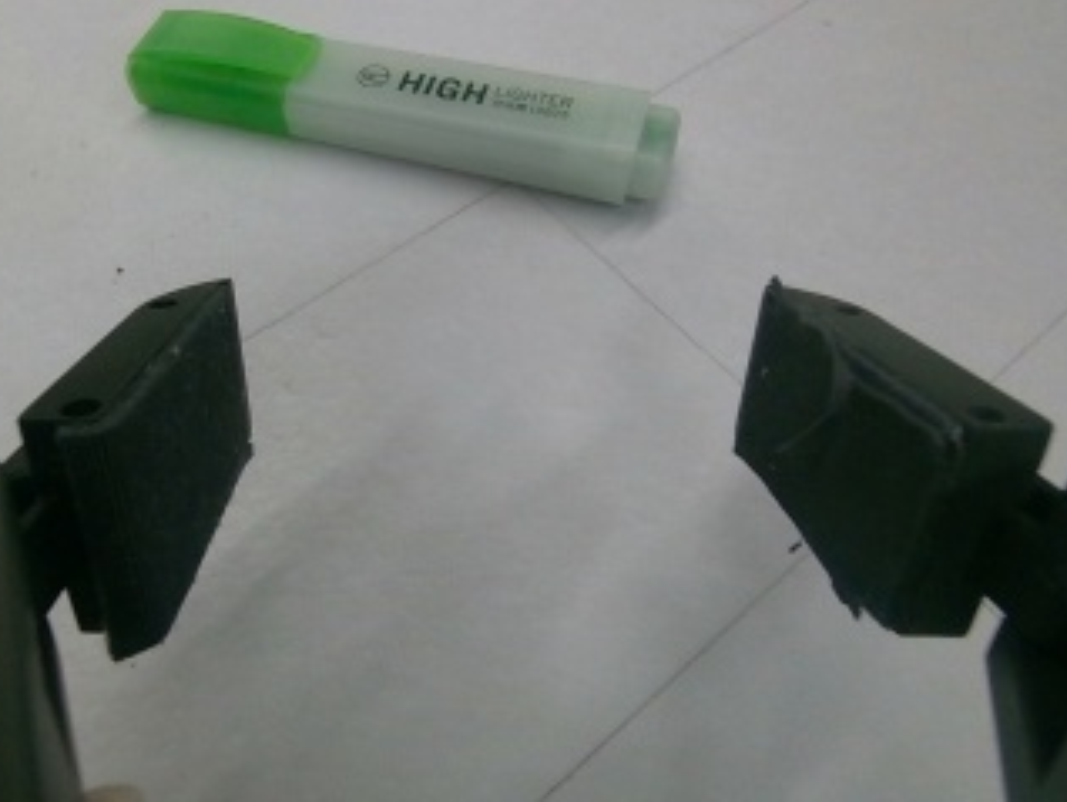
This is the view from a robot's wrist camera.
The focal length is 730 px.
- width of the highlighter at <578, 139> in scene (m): 0.022
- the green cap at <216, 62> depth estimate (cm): 15.7
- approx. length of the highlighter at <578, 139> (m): 0.119
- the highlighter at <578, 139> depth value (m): 0.144
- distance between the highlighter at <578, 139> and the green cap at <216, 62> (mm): 80
